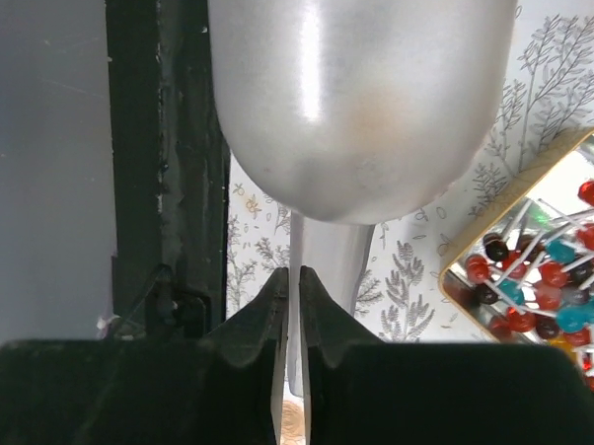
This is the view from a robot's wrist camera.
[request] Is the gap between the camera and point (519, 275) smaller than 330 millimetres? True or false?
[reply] True.
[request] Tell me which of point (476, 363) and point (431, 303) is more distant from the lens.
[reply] Looks like point (431, 303).
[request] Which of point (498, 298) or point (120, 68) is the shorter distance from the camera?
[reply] Point (498, 298) is the nearer one.
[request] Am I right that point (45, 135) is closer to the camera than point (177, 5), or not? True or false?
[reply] False.
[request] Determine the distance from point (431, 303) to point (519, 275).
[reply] I'd say 61 millimetres.
